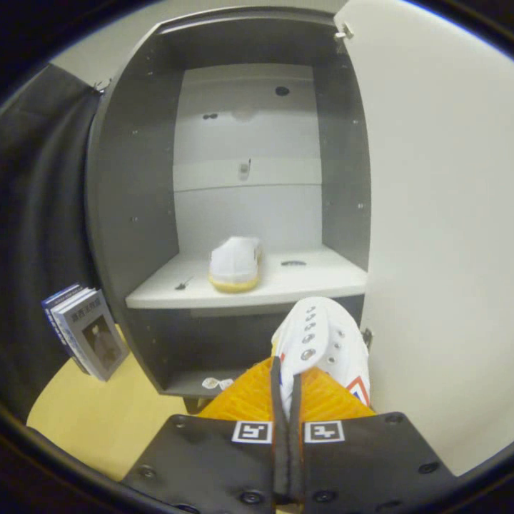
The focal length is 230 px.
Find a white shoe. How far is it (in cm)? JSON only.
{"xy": [235, 255], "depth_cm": 25.8}
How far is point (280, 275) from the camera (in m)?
0.332
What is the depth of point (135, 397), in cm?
37.5
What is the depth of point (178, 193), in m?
0.468
